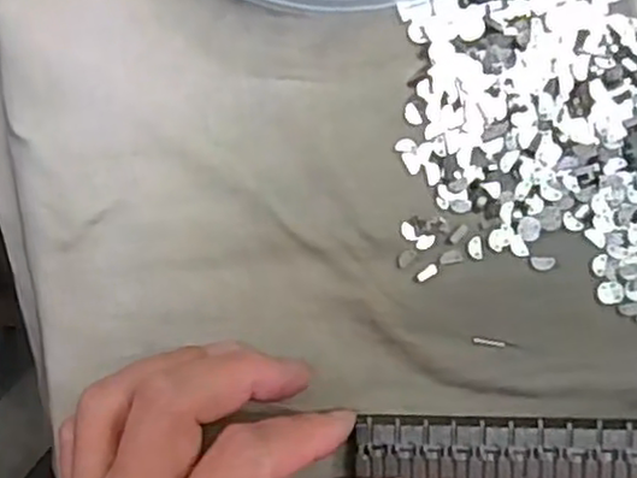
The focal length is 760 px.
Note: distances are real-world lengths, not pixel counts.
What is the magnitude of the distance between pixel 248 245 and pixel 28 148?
0.257ft

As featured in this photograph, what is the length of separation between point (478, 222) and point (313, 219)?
0.048 metres

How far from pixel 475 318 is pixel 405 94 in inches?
2.72

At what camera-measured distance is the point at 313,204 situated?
23.2 cm

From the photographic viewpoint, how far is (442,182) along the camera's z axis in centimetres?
23.5

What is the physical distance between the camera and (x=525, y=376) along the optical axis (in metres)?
0.241

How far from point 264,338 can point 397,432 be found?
0.154ft

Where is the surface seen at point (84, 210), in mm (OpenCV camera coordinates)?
(-74, -9, 232)

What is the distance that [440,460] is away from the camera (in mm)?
231

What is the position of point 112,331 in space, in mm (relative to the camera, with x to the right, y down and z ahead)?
(-65, 29, 233)

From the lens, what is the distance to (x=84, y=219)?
0.764ft

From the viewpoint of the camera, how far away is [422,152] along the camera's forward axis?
23.4 cm

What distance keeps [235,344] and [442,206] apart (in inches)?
2.90

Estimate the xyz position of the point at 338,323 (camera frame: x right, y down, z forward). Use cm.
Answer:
(0.5, 2.5, 23.4)

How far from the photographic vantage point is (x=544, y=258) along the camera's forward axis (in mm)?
239

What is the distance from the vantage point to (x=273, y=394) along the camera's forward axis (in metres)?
0.219

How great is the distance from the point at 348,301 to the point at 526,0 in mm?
100

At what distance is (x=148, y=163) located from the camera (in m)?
0.227
